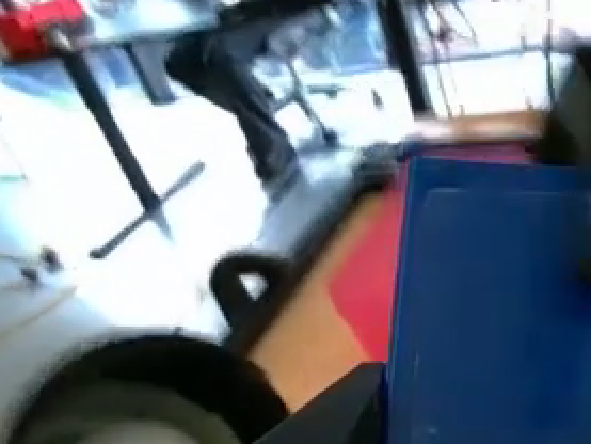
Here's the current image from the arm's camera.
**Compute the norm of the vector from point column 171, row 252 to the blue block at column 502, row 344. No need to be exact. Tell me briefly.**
Roughly 2700 mm.

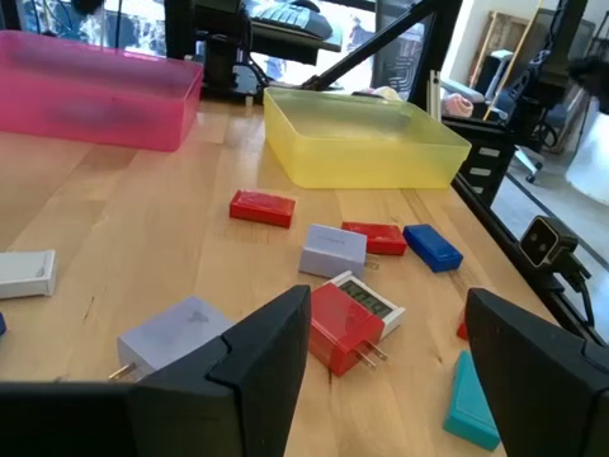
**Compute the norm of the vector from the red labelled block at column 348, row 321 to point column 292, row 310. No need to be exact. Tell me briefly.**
Roughly 208 mm.

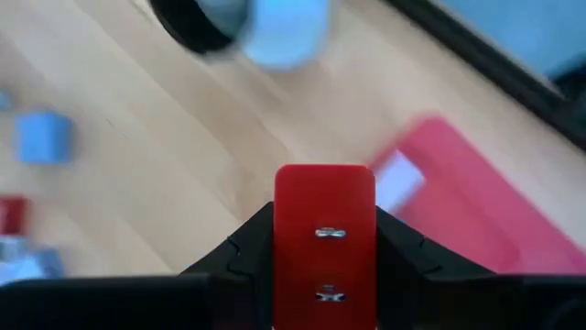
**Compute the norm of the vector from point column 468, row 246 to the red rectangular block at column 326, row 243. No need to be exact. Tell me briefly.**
Roughly 281 mm.

